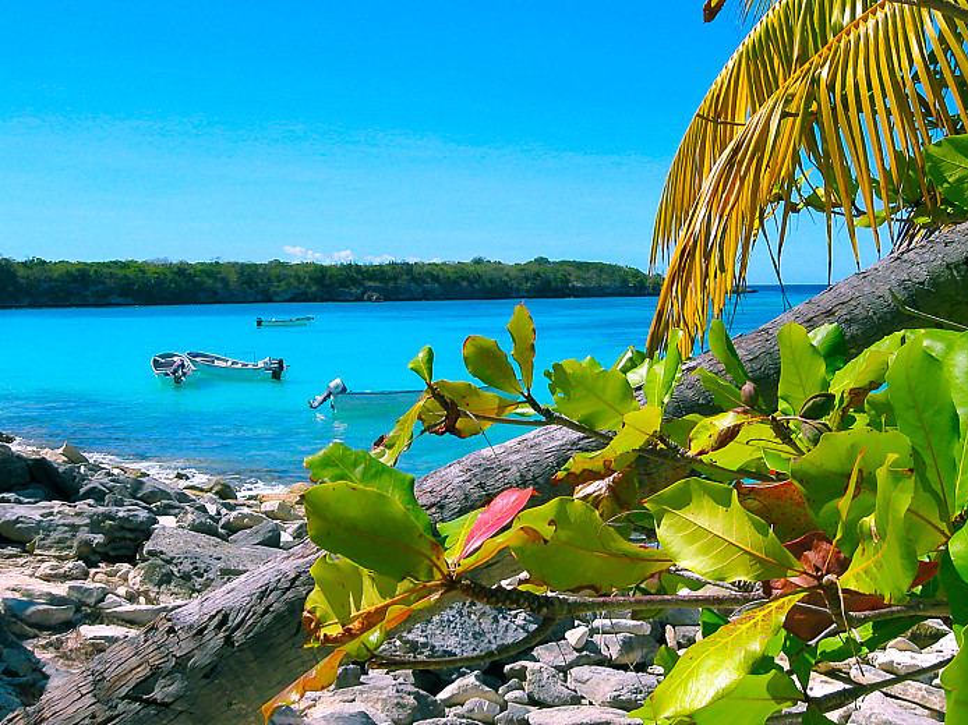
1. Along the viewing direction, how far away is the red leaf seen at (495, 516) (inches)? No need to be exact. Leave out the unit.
46
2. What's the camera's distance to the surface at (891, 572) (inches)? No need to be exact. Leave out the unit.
39
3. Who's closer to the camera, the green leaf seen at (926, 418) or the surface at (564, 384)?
green leaf seen at (926, 418)
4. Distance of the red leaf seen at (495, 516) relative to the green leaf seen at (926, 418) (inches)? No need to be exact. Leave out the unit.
20
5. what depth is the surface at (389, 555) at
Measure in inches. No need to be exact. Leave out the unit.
42
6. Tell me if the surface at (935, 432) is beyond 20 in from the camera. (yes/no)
Yes
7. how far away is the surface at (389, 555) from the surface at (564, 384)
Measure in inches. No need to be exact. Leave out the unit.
13
